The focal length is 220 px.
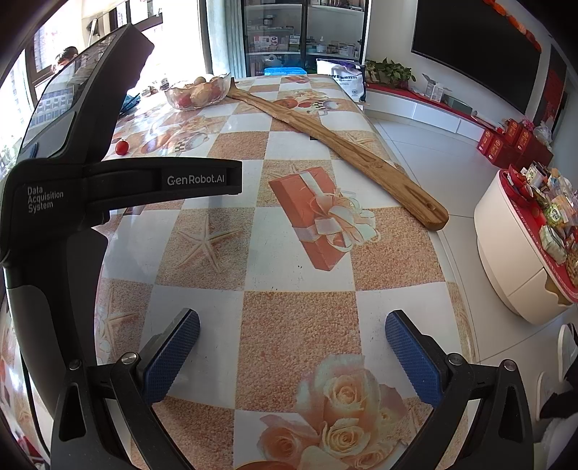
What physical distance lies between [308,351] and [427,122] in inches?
87.91

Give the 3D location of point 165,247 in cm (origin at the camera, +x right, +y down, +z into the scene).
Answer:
(-8.8, 0.0, 14.0)

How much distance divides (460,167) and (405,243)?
173.3 cm

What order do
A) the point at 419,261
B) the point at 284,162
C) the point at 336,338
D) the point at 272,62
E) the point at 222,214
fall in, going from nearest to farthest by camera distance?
the point at 336,338 → the point at 419,261 → the point at 222,214 → the point at 284,162 → the point at 272,62

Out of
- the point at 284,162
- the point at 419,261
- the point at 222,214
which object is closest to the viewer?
the point at 419,261

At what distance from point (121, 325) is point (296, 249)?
0.126 m

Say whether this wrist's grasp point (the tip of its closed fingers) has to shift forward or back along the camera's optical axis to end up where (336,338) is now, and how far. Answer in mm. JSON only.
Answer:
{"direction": "back", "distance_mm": 23}

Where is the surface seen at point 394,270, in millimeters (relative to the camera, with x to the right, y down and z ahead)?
(64, 15, 127)

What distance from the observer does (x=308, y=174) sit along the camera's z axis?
0.185 meters

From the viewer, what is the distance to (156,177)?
0.075m

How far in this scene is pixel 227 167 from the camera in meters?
0.108

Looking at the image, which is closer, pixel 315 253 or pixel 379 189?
pixel 315 253

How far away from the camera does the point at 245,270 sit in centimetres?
13.1

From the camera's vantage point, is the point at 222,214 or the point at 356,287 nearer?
the point at 356,287

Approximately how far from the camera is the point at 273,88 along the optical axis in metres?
0.367

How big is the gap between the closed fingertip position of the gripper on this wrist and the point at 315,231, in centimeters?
5.3

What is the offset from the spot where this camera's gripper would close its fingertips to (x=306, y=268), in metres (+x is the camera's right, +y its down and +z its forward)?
(0.008, -0.024, 0.002)

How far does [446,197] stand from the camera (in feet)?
3.382

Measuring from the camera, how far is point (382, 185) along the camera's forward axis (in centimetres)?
16.2

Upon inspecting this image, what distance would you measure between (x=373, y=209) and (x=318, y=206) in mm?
42

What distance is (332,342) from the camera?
4.15 inches

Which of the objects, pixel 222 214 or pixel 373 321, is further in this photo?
pixel 222 214

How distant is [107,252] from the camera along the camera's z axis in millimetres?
135

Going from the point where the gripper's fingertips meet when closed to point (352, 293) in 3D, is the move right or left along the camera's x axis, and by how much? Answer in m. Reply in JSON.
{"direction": "right", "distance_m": 0.033}

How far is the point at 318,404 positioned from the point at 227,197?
0.153 metres

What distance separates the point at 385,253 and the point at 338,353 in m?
0.070

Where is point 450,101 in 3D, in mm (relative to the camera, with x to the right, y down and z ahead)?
(1557, -1428, 1404)
